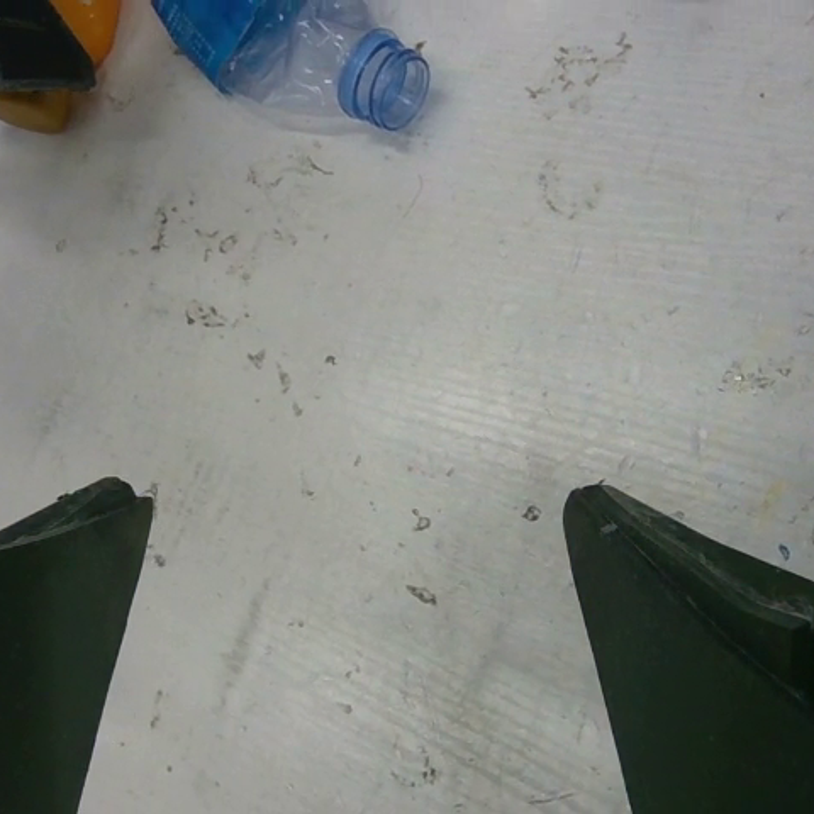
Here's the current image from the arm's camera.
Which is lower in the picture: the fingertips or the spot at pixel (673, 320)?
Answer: The fingertips are lower in the picture.
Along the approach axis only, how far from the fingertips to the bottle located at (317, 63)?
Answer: 22.2cm along the approach axis.
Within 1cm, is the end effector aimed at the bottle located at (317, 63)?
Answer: No.
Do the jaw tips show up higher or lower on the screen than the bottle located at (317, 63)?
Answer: The jaw tips are lower in the image.
